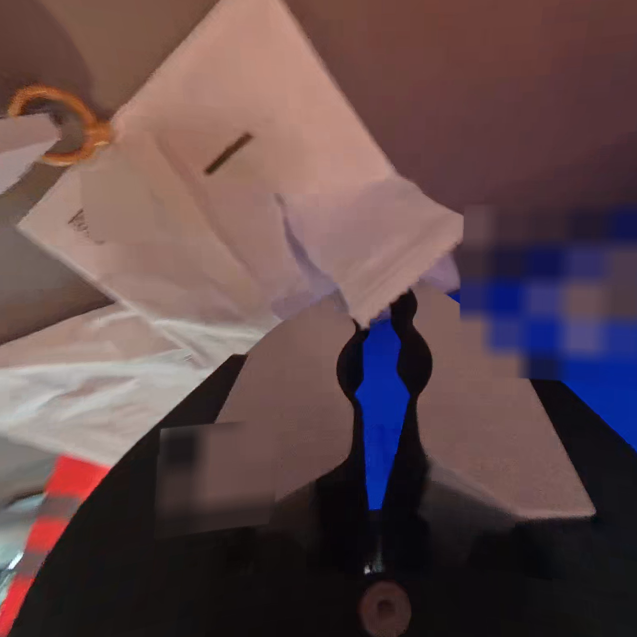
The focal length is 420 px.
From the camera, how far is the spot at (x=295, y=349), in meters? about 0.097m
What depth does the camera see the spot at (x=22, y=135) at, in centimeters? about 11.2cm
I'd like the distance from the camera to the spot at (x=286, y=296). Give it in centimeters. about 13.7cm
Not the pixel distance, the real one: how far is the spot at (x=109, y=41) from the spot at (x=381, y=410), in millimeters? about 131mm
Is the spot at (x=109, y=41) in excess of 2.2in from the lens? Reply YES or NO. YES
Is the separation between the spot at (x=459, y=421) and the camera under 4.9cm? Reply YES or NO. NO
